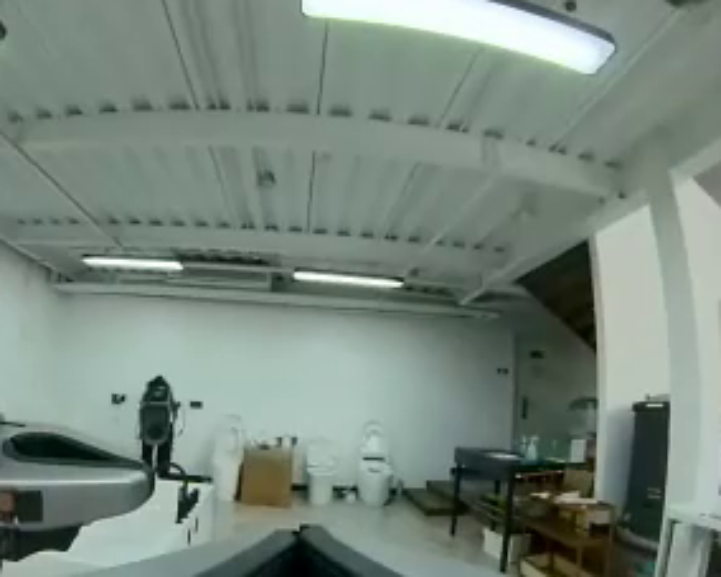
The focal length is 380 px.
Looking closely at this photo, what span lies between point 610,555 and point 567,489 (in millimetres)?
641

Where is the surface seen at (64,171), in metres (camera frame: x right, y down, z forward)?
(-2.339, -1.034, 2.564)

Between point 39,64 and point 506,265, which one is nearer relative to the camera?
point 39,64

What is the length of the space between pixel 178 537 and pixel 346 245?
9.863 ft

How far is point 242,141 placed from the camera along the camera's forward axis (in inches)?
85.43

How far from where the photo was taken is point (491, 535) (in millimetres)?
2811

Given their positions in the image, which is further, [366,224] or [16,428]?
[366,224]

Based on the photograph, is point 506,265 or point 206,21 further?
point 506,265

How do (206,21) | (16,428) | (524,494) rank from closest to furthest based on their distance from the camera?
(16,428) < (206,21) < (524,494)

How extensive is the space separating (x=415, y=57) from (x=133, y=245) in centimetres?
330.0

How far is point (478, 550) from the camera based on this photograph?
2837 millimetres

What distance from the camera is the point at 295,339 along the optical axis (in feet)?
16.42

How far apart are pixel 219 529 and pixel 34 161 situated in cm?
346.6

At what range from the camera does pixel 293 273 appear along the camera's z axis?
4.11 metres

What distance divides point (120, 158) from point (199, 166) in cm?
60.5

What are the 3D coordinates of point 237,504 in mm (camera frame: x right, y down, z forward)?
(-1357, 2436, 3766)

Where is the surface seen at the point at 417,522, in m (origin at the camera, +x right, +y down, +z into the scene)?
(0.658, 2.397, 3.569)

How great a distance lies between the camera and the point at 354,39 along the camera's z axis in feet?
5.71

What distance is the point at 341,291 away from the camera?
202.53 inches

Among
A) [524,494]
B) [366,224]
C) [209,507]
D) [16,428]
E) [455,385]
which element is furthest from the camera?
[455,385]

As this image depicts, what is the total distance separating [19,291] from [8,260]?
41.8 centimetres

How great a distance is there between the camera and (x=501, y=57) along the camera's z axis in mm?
1806

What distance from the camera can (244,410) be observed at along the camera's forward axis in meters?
4.66
